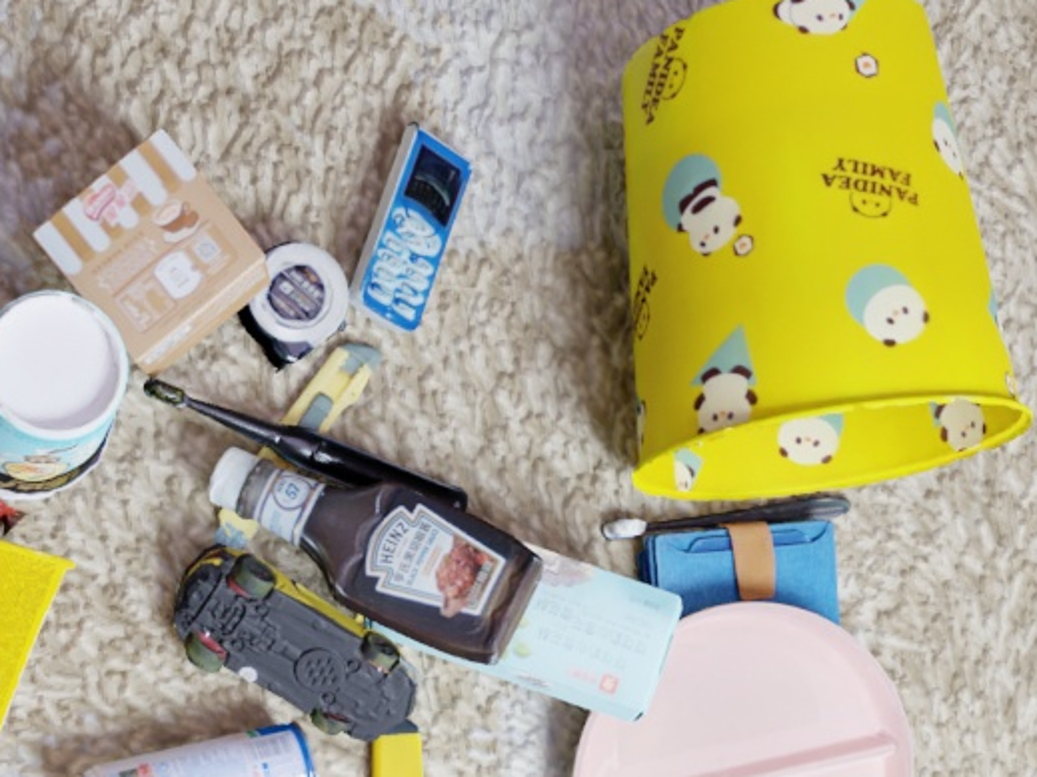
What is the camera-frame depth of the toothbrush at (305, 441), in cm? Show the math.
Edge pixels: (143, 385), (460, 508)
Real span across the view ~ 20.1 cm
Span in pixels = sqrt((460 - 143)**2 + (508 - 385)**2) = 340 px
Focal length ~ 1830 px
Depth = focal length * real span / span in pixels = 1830 * 20.1 / 340 = 108.2 cm
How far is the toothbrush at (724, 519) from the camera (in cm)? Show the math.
Edge pixels: (601, 528), (848, 504)
Real span across the view ~ 16.1 cm
Span in pixels = sqrt((848 - 601)**2 + (528 - 504)**2) = 248 px
Depth = focal length * real span / span in pixels = 1830 * 16.1 / 248 = 118.8 cm
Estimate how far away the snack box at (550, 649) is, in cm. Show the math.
Edge pixels: (391, 636), (635, 720)
Real span across the view ~ 15.4 cm
Span in pixels = sqrt((635 - 391)**2 + (720 - 636)**2) = 258 px
Depth = focal length * real span / span in pixels = 1830 * 15.4 / 258 = 109.2 cm
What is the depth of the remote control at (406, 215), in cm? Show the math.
Edge pixels: (440, 140), (381, 319)
Real span across the view ~ 11.5 cm
Span in pixels = sqrt((440 - 381)**2 + (319 - 140)**2) = 188 px
Depth = focal length * real span / span in pixels = 1830 * 11.5 / 188 = 111.9 cm
